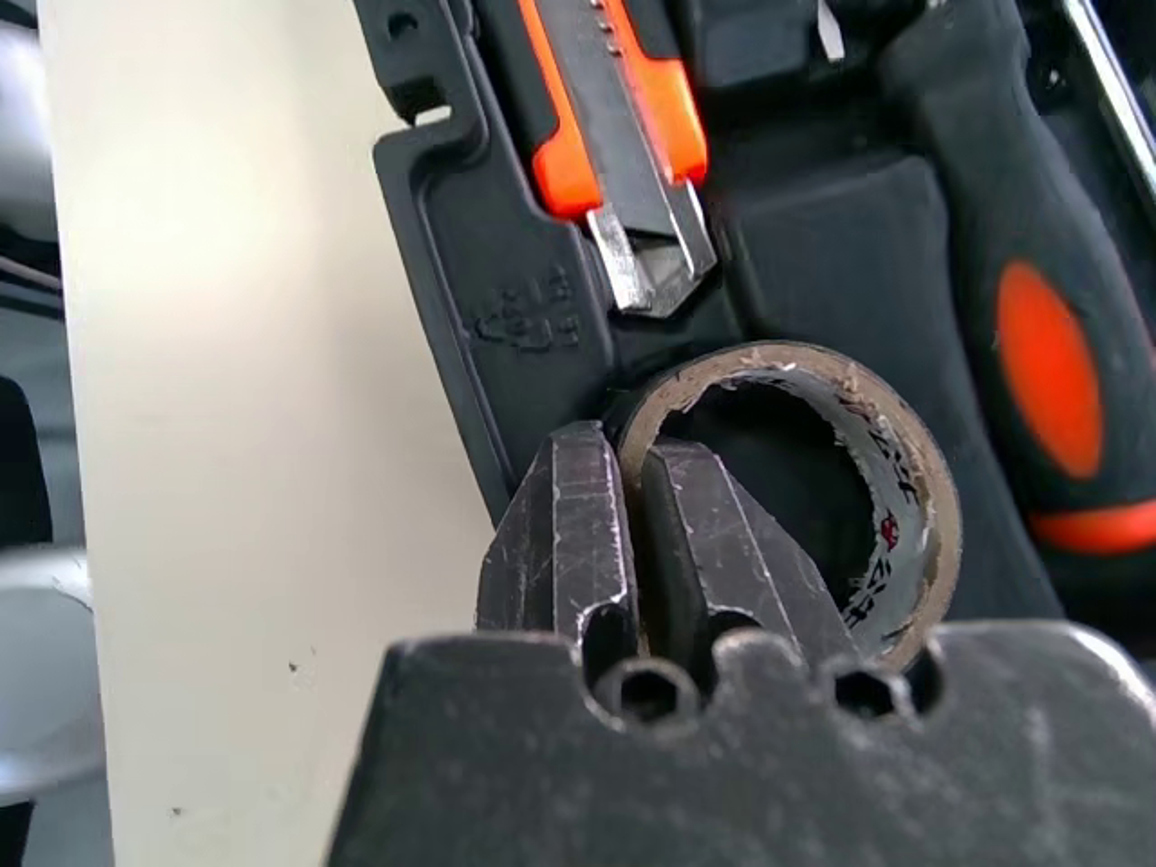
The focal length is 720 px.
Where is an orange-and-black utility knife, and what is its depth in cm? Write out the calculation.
Location: (591, 73)
Endpoints: (531, 172), (695, 117)
Apparent size = √((695 - 531)² + (172 - 117)²) = 173 px
True size ≈ 2.8 cm
Depth = focal length × true size / apparent size = 720 × 2.8 / 173 = 11.7 cm
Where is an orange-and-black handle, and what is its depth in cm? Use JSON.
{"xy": [1050, 316], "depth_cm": 10.0}
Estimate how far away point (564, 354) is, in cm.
11.0
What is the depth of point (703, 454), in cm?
8.8
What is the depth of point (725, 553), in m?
0.068
